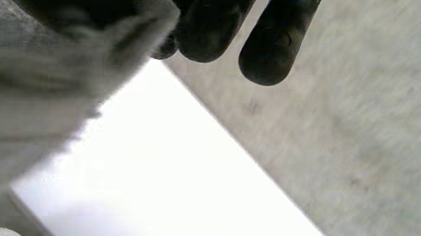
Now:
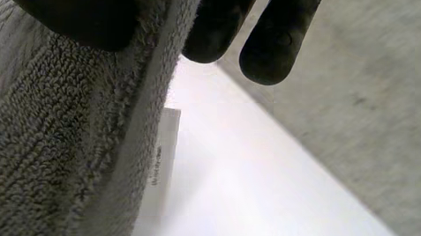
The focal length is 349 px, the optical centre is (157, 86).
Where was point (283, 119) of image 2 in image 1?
[289, 189]
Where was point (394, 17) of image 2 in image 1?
[383, 113]
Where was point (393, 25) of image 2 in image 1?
[382, 120]
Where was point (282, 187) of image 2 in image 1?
out of view
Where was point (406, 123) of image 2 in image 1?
[395, 205]
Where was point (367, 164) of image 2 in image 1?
out of view
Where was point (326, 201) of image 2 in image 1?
out of view
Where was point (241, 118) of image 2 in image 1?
[250, 190]
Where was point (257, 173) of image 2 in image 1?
out of view
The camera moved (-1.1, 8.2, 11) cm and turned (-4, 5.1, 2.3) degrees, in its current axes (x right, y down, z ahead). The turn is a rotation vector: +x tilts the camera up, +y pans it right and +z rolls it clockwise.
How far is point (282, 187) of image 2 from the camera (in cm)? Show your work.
Same point in image 1: out of view, so can't triangulate
Depth by eye ≈ 43.3 cm
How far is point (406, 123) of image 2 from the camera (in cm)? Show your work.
Same point in image 1: (395, 205)
Lens distortion: small
With the camera's turn undone = (395, 205) rotated by (4, -5.1, -2.3) degrees = (352, 165)
Parallax in x = 352 − 406 = -54 px
Pixels from centre = 352 − 157 = 195 px
Depth = (focal length × move right − pixels from centre × move ahead) ÷ parallax = (349 × (-1.1) − 195 × 11) ÷ (-54) = (-383.9 − 2145) ÷ (-54) = -2528.9 ÷ (-54) = 46.8 cm
